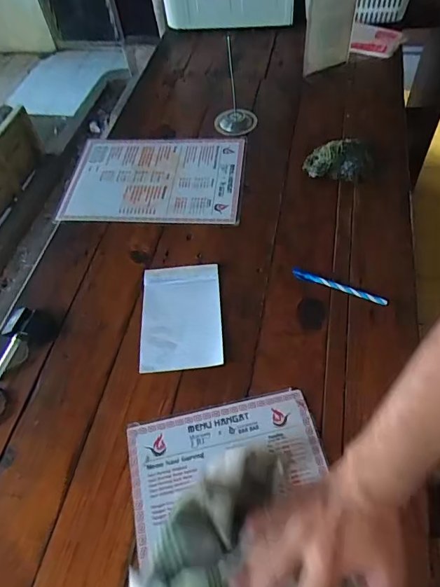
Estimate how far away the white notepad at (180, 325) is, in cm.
57.6
